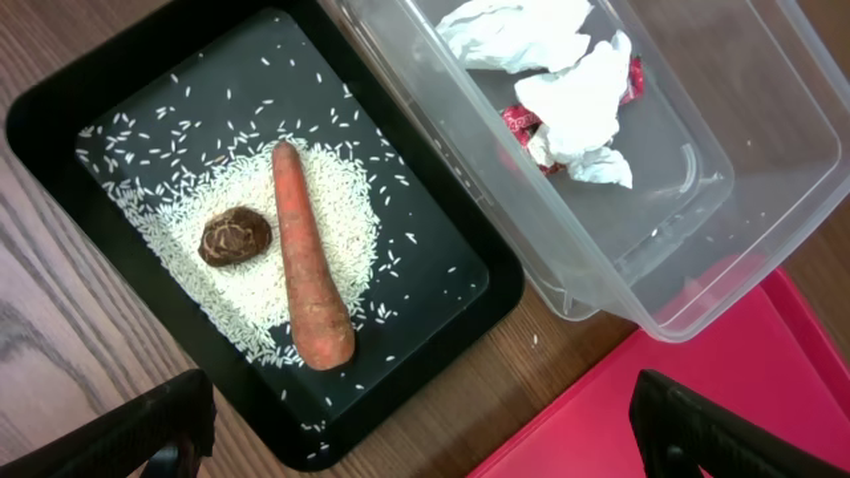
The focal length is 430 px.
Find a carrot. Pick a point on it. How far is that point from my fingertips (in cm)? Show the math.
Where the fingertips would meet: pixel (421, 392), depth ≈ 9.5 cm
Carrot: pixel (323, 332), depth ≈ 25.2 cm
Ahead = object depth - fingertip depth = 25.2 - 9.5 = 15.7 cm
Right of the fingertips ≈ -5.9 cm
Down from the fingertips ≈ 2.0 cm
Total distance = √(ahead² + right² + down²) = √(15.7² + (-5.9)² + 2.0²) = 16.9 cm
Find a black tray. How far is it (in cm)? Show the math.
Location: (116, 80)
Opposite edges: (126, 32), (426, 380)
Size in the image = √((426 - 126)² + (380 - 32)²) = 459 px
Physical size ≈ 27.0 cm
Depth = focal length × physical size / size in the image = 430 × 27.0 / 459 = 25.3 cm
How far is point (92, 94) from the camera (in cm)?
25.4
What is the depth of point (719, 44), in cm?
28.2
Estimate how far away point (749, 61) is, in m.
0.27
